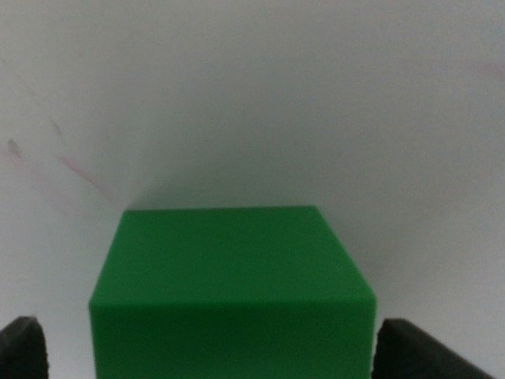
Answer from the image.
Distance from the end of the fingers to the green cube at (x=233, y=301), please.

The gap is 2.3 cm.

